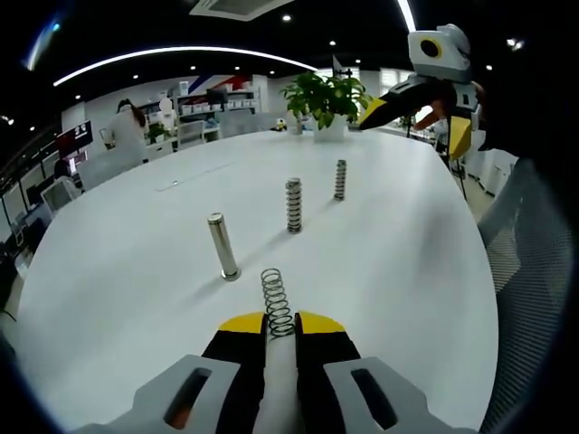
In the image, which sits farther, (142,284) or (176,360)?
(142,284)

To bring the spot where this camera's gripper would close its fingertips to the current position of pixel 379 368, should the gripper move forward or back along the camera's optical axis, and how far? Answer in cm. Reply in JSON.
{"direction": "back", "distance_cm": 6.8}

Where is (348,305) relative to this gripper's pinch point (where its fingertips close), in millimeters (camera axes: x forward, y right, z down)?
(11, 43, 1)

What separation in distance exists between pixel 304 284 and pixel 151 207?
0.989ft

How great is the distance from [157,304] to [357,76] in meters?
6.168

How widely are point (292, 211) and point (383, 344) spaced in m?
0.147

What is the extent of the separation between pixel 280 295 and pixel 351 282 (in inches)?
2.31

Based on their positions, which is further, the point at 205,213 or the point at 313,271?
the point at 205,213

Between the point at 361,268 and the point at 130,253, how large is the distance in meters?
0.259

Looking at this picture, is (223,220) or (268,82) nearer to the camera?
(223,220)

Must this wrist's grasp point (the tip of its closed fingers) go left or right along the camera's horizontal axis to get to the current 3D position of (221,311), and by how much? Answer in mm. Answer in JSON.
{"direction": "left", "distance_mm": 51}

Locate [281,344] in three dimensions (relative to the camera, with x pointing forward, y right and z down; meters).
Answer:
(0.104, -0.003, 0.076)

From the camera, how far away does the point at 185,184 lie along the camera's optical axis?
36.5cm

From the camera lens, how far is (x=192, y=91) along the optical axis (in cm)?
399.2

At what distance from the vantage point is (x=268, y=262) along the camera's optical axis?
16.9 centimetres

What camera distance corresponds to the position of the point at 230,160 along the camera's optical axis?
519 millimetres

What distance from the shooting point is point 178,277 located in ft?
0.497

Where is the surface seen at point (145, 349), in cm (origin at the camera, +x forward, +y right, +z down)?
(8.7, -10.2, 9.1)

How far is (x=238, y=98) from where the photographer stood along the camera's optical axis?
4942 mm

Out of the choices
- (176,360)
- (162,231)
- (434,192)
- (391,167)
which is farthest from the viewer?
(391,167)

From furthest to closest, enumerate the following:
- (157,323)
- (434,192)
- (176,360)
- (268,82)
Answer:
(268,82) > (434,192) > (157,323) > (176,360)

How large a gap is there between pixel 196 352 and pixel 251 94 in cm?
683.1

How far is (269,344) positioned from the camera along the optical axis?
10.4 centimetres

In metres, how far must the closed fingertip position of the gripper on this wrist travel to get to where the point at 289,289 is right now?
0.028

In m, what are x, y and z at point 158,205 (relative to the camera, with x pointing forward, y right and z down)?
(0.286, -0.227, -0.034)

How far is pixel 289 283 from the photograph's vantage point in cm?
14.8

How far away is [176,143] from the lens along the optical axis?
235.9 centimetres
